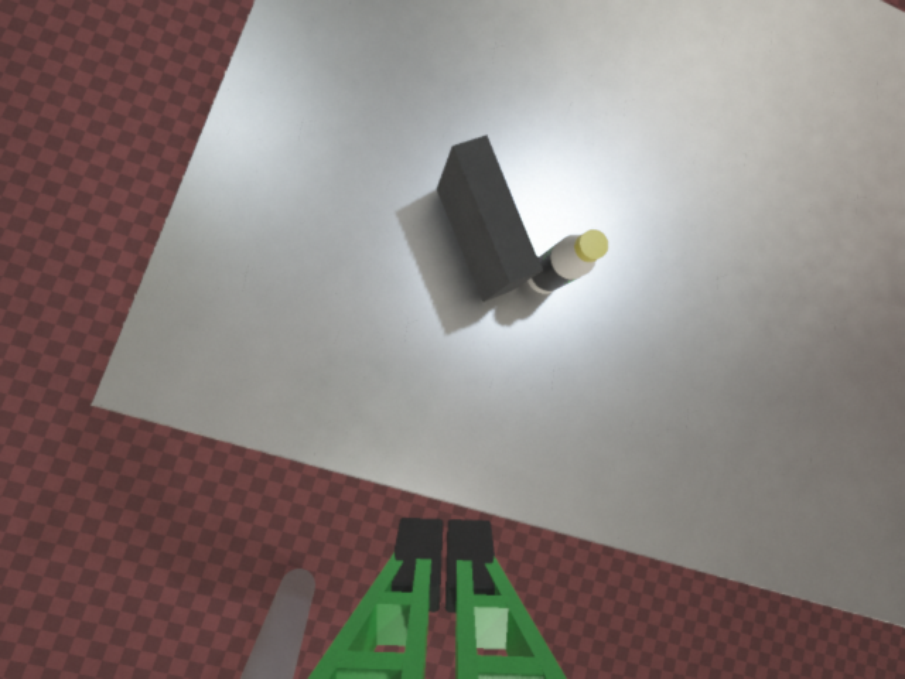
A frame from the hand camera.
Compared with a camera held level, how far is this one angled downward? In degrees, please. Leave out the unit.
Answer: 78
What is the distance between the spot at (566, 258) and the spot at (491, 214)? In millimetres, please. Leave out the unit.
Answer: 88
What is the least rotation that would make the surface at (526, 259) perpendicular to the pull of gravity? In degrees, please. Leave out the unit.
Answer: 0
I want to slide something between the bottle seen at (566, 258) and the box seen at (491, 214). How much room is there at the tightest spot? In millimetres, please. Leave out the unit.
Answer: 24
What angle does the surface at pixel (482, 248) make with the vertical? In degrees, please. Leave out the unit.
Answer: 0
